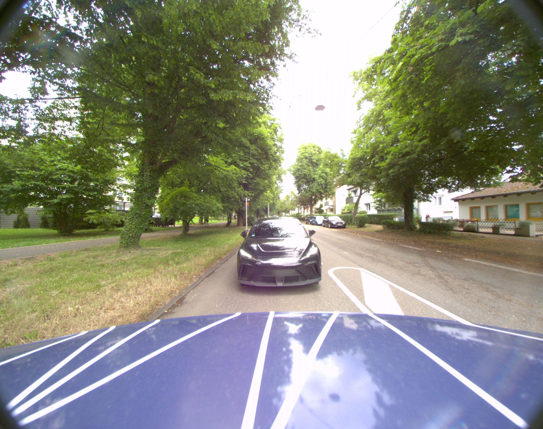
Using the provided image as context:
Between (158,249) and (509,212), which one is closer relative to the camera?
(158,249)

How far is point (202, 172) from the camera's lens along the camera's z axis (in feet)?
34.7

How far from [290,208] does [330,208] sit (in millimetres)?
26296

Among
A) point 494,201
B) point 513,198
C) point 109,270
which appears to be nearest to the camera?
point 109,270

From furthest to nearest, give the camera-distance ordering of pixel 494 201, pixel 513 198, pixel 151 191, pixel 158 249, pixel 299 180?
1. pixel 299 180
2. pixel 494 201
3. pixel 513 198
4. pixel 158 249
5. pixel 151 191

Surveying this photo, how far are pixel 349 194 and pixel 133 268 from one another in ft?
127

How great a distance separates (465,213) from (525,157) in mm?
10606

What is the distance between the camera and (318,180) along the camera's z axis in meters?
34.7

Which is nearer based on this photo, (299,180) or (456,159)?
(456,159)

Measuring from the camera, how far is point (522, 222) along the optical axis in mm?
13093

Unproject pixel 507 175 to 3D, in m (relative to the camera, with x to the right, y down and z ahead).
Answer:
(10.56, -1.87, 8.59)

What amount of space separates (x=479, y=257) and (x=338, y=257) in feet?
16.7

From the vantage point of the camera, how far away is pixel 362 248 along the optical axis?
9083mm

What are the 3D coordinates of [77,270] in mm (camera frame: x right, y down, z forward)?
(-5127, 1403, 5003)

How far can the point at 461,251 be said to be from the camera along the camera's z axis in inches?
322

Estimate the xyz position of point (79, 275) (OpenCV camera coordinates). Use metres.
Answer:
(-4.60, 1.40, 4.56)

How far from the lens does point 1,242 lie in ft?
32.6

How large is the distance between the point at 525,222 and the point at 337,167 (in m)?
13.0

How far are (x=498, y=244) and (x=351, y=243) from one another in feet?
22.3

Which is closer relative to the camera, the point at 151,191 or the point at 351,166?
the point at 151,191

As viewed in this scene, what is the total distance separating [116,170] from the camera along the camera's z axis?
8.05 m

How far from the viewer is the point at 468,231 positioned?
13.8 meters

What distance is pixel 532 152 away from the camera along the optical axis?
8125 mm
